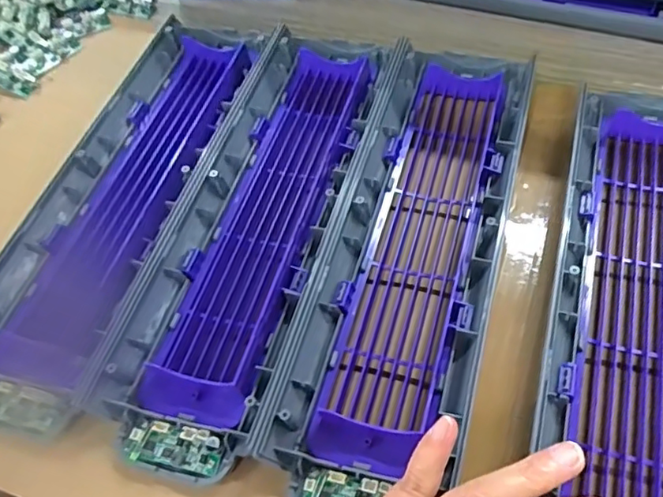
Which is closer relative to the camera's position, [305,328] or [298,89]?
[305,328]

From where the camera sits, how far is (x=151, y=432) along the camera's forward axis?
0.877 ft

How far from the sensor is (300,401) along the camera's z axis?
0.256 m

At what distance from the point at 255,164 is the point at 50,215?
11.7 centimetres

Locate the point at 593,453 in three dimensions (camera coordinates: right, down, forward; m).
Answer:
(0.111, 0.087, 0.229)

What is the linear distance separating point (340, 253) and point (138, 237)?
0.356ft

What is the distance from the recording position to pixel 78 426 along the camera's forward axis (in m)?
0.281

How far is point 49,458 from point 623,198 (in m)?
0.317

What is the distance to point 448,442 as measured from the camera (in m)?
0.214

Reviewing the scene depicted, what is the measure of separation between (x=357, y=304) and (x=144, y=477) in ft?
0.411

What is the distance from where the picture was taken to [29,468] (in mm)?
276

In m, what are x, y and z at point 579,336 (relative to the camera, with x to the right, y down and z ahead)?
(0.116, 0.041, 0.255)

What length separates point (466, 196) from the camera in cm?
31.6

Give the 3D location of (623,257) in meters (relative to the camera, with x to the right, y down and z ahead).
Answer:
(0.150, 0.005, 0.278)

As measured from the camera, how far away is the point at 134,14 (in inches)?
19.06

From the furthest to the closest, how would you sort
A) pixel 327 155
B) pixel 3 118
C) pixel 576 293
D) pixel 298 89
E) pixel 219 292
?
pixel 3 118, pixel 298 89, pixel 327 155, pixel 219 292, pixel 576 293

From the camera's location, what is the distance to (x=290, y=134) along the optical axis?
1.184ft

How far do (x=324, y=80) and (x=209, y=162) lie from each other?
4.02 inches

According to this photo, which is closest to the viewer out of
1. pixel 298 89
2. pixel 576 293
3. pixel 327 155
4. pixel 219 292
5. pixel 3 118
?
pixel 576 293

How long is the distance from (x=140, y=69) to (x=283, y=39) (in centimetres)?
9.7

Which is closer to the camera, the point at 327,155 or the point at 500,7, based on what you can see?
the point at 327,155

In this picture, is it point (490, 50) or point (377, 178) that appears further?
point (490, 50)

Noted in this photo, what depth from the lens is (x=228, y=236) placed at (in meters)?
0.320
